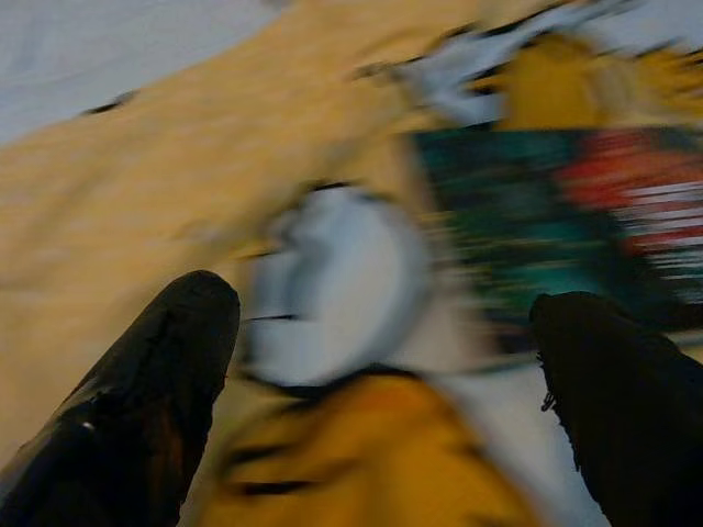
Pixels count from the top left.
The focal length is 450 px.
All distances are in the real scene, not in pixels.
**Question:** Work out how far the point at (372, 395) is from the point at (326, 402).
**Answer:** 1.8 cm.

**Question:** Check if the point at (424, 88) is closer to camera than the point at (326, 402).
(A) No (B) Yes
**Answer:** (A)

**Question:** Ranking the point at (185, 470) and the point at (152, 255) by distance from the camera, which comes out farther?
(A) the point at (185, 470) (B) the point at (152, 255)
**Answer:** (B)

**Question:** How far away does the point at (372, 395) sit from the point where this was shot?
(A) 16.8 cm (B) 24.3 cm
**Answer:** (A)

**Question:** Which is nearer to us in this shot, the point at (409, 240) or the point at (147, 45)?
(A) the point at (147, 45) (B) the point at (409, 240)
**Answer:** (B)

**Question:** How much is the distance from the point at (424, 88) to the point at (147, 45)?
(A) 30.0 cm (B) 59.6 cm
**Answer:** (A)

